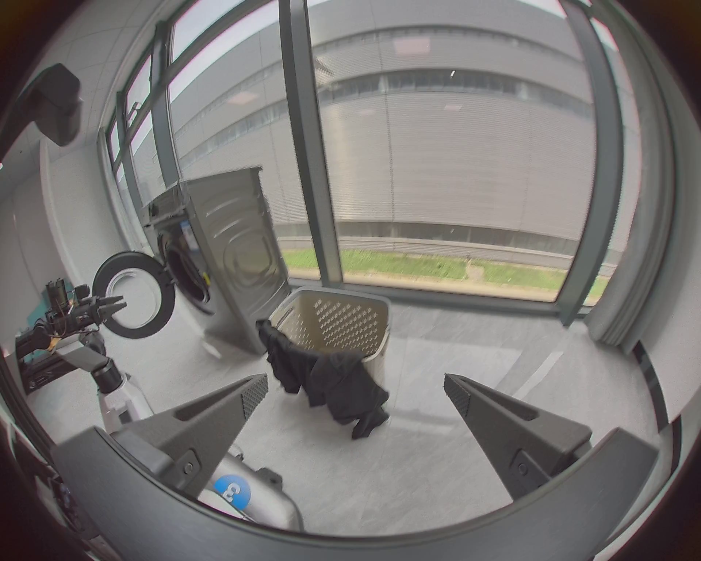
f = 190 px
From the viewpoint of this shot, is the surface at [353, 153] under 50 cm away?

No.

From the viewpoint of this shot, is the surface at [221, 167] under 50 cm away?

No.

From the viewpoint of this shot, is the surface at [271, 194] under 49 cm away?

No.

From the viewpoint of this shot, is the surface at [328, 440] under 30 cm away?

No.

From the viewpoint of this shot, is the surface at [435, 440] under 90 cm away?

Yes.

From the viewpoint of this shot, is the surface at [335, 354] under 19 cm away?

No.

